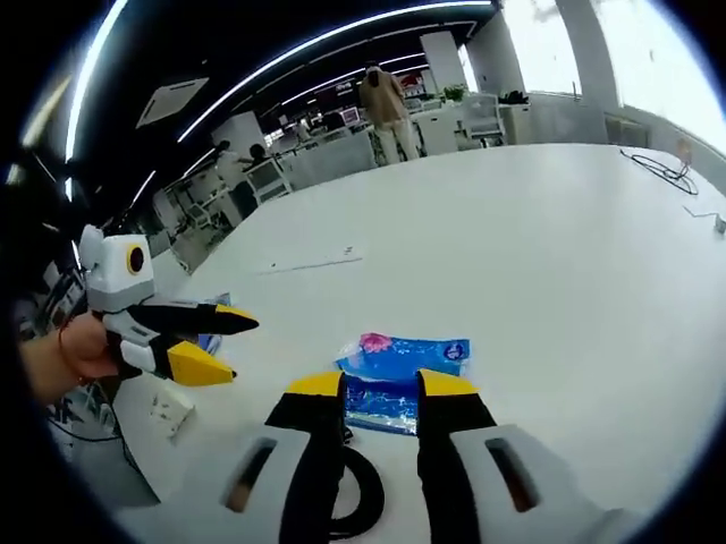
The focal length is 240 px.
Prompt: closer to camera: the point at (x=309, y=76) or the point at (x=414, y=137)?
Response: point at (x=414, y=137)

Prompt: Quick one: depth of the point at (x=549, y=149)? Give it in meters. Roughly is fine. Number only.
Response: 0.64

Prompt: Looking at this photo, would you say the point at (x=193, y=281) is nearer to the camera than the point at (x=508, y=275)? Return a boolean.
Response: False

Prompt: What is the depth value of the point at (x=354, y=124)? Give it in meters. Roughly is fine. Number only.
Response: 2.79

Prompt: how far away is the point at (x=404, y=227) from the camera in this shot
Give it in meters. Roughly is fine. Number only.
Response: 0.48

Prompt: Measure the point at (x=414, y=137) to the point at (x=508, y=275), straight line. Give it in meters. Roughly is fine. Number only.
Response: 2.73

